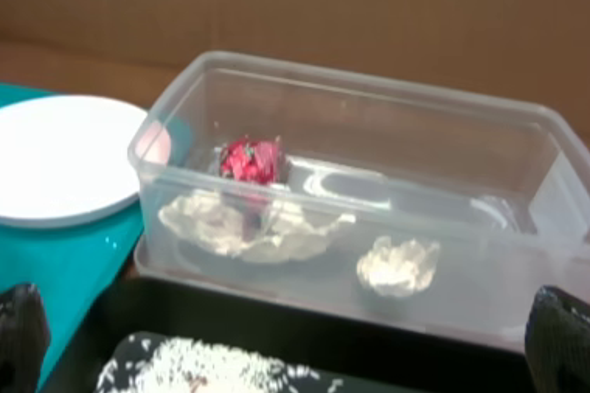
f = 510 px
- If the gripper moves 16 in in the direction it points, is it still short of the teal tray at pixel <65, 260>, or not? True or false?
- false
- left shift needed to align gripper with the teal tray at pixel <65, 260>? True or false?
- true
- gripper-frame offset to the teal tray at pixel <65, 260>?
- 6.3 in to the left, 6.6 in down and 8.5 in forward
